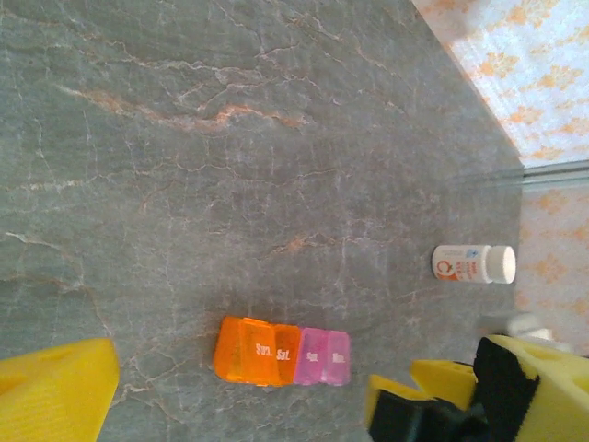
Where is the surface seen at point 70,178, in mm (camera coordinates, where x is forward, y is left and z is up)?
(188, 115, 23)

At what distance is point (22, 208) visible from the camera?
17.4 cm

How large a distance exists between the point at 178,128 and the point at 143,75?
36mm

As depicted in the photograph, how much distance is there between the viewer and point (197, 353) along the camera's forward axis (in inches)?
9.17

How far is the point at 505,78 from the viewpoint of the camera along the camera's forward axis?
0.553 metres

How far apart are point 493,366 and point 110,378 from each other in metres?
0.092

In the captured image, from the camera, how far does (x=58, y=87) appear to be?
18.6cm

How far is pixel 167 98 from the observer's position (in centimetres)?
22.6

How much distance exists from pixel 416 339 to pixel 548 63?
436mm

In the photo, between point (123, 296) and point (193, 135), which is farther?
point (193, 135)

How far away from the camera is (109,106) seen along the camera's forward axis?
20.2cm

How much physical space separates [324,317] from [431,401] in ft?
0.343

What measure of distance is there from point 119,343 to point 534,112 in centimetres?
70.2

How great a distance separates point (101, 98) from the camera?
0.655ft

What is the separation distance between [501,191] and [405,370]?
40.1 centimetres

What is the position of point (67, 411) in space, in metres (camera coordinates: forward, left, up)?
(0.071, 0.044, -0.037)

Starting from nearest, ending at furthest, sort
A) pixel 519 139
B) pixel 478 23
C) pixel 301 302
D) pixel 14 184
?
pixel 14 184
pixel 301 302
pixel 478 23
pixel 519 139

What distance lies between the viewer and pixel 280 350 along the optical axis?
0.246 m

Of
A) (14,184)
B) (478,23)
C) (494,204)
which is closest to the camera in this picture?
(14,184)

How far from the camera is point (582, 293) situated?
2.158 ft

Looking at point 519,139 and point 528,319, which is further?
point 519,139

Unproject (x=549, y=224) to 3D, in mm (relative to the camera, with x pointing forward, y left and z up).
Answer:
(732, -530, -5)

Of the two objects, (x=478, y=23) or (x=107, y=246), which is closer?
(x=107, y=246)
